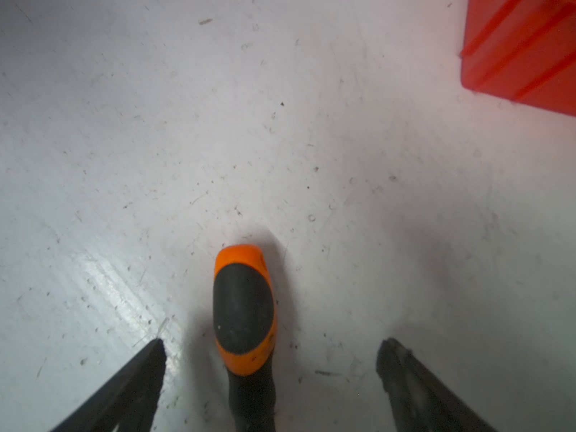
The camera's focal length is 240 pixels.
Operator: Can you tell how much farther the camera is from the spot at (405, 133) than from the spot at (369, 403)?
Robot: Approximately 2.6 centimetres.
Operator: depth of the screwdriver
Robot: Approximately 9.2 centimetres.
